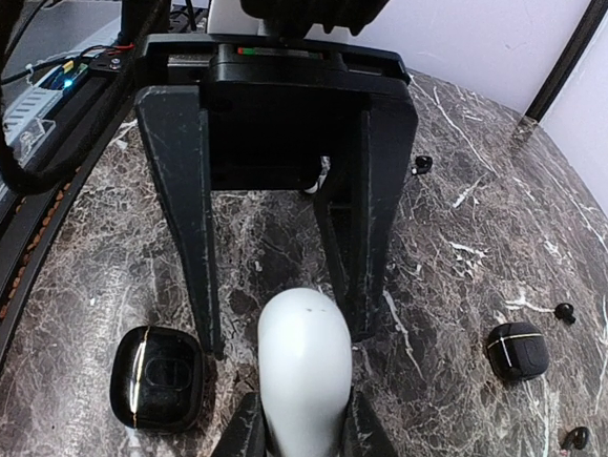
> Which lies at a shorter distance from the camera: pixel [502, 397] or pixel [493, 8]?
pixel [502, 397]
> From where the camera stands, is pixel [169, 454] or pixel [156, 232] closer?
pixel [169, 454]
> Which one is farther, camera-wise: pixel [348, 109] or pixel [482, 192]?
pixel [482, 192]
